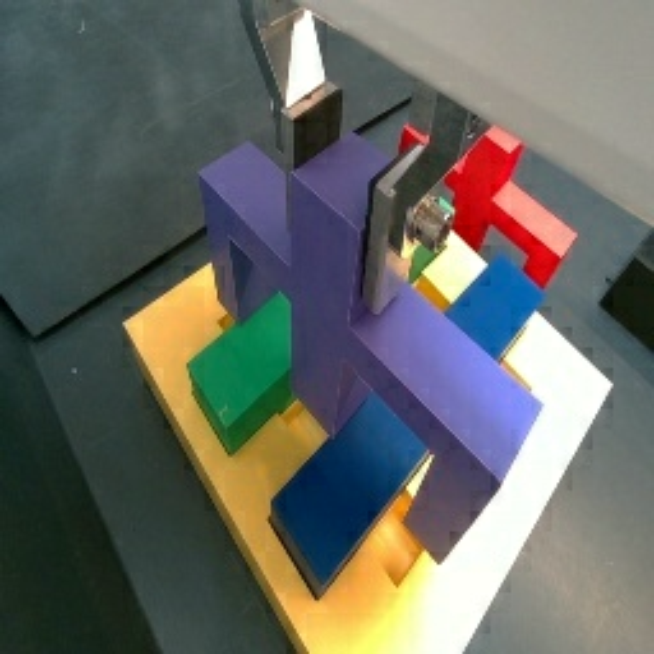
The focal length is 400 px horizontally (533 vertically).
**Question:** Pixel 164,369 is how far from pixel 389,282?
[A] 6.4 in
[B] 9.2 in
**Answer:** A

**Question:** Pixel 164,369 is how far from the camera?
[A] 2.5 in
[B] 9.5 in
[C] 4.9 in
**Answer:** B

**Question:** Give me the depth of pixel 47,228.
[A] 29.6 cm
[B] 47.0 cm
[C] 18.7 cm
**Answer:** A

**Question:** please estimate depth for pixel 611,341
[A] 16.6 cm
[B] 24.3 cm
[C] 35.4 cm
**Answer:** C

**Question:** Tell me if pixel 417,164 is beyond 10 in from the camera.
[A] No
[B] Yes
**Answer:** A

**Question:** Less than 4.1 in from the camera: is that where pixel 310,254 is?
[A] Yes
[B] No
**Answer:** B

